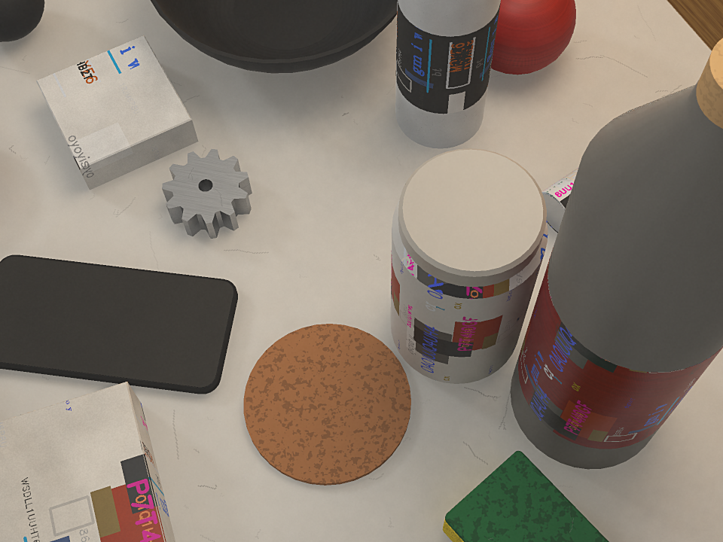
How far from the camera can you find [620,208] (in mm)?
373

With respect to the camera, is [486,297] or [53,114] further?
[53,114]

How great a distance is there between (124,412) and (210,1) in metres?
0.320

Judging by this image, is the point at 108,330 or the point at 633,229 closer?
the point at 633,229

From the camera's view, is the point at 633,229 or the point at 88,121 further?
the point at 88,121

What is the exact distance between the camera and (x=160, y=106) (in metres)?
0.668

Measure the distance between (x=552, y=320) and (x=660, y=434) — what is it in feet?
0.547

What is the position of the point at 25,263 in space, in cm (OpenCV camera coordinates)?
(-21.1, -0.4, 63.9)

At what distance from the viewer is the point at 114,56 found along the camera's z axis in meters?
0.688

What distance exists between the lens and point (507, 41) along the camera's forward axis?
2.156ft

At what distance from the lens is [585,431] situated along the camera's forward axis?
20.77 inches

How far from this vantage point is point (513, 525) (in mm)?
538

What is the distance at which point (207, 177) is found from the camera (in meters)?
0.651

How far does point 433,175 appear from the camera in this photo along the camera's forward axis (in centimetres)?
50.2

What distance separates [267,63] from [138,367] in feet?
0.676

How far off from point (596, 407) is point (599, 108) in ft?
0.888

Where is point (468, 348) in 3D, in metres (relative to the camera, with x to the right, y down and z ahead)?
(0.058, 0.042, 0.552)
